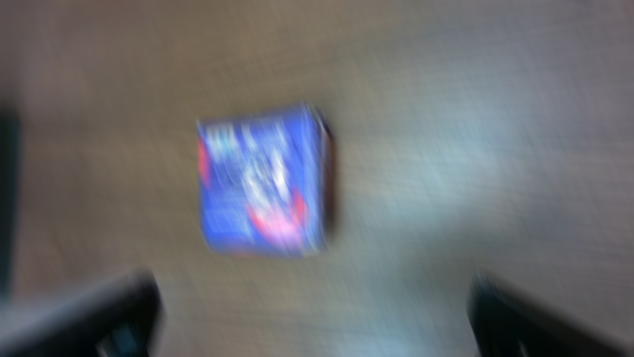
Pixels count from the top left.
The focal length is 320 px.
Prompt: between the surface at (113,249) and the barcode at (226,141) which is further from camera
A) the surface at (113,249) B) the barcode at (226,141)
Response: A

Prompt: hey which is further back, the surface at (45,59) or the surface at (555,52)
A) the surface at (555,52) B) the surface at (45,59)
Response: B

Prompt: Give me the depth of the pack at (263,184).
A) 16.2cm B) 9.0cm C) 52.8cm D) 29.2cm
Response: D

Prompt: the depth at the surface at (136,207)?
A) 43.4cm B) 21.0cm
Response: A

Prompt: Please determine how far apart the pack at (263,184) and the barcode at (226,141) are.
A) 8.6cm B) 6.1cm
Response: B

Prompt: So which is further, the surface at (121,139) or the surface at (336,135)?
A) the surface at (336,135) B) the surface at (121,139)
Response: B

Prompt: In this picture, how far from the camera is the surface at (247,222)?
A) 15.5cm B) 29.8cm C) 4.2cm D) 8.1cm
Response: B

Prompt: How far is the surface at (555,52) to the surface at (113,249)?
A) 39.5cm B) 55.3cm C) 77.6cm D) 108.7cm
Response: B

